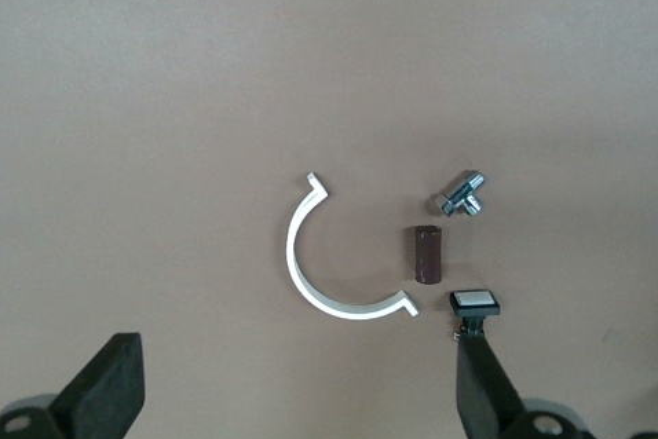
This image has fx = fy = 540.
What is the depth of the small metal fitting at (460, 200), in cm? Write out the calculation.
True size ≈ 5.4 cm
Endpoints: (444, 213), (482, 184)
Size in the image = √((482 - 444)² + (213 - 184)²) = 48 px
Distance from the camera = focal length × true size / size in the image = 540 × 5.4 / 48 = 60.8 cm
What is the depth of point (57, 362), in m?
0.615
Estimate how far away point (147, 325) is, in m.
0.613
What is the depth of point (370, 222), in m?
0.606
